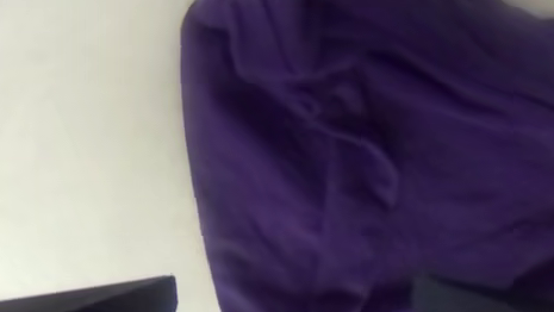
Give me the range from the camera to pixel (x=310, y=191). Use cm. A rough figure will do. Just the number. 18
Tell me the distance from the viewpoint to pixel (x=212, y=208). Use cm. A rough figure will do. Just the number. 18
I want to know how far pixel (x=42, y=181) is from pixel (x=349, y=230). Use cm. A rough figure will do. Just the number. 14
